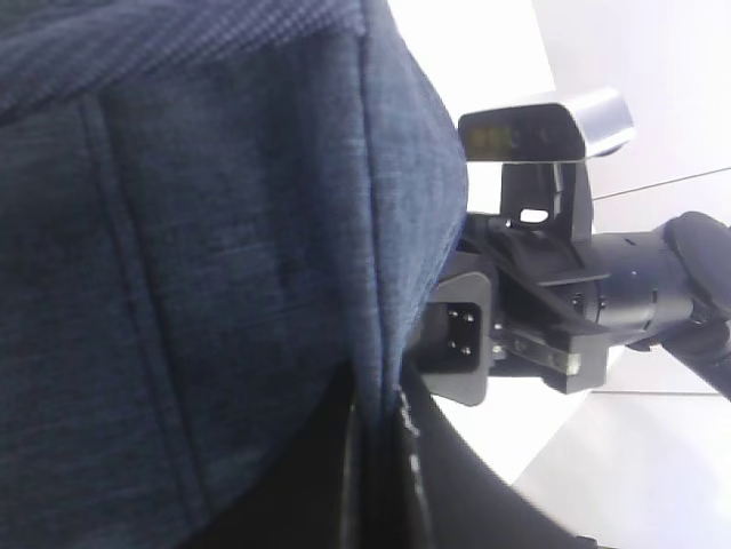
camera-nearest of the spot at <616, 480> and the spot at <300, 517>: The spot at <300, 517>.
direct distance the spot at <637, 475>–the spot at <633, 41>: 679 millimeters.
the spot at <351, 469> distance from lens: 80 millimeters.
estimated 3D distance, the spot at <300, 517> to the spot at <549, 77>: 764 millimeters.
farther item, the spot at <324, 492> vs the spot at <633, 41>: The spot at <633, 41>.
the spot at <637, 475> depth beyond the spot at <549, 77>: 196 millimeters.
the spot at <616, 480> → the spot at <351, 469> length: 1021 millimeters.
